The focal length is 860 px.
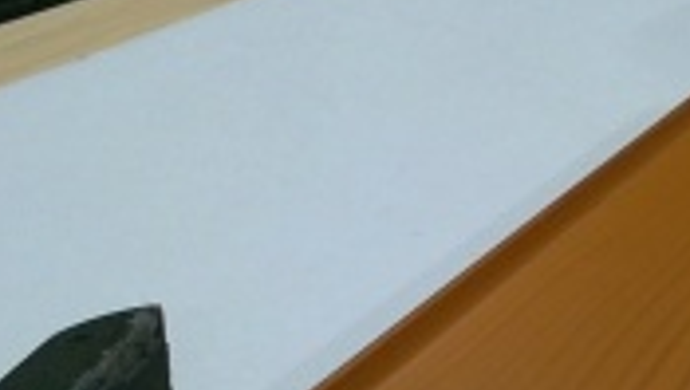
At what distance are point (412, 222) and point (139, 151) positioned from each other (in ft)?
0.39

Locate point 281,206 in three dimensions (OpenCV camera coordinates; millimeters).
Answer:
(-24, 5, 342)

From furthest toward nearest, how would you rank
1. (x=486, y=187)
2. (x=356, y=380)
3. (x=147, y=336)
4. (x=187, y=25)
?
(x=187, y=25), (x=486, y=187), (x=356, y=380), (x=147, y=336)

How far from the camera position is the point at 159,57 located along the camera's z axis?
439mm

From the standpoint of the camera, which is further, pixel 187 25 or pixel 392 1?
pixel 392 1

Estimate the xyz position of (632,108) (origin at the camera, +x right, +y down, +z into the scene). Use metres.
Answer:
(0.140, -0.042, 0.412)

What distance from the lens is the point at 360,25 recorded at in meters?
0.47

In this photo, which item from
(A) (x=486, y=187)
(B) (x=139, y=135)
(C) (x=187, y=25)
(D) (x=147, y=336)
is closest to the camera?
(D) (x=147, y=336)

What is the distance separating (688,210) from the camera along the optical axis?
0.34 meters

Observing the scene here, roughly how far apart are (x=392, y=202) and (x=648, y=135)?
121 mm

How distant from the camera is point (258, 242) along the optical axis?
323mm

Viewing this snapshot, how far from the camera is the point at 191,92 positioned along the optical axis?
41.2cm

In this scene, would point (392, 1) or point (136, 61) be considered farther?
point (392, 1)

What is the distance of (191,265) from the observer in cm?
31.2

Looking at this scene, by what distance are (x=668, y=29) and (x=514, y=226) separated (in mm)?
218

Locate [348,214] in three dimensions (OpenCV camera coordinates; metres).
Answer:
(0.002, 0.008, 0.338)

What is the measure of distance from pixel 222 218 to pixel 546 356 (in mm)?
135

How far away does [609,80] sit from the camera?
43.3 centimetres

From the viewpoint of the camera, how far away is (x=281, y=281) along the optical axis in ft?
1.00

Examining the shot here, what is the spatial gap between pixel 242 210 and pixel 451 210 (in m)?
0.08

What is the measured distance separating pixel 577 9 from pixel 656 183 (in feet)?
0.58

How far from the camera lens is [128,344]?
0.09 metres

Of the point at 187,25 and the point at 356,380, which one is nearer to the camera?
the point at 356,380
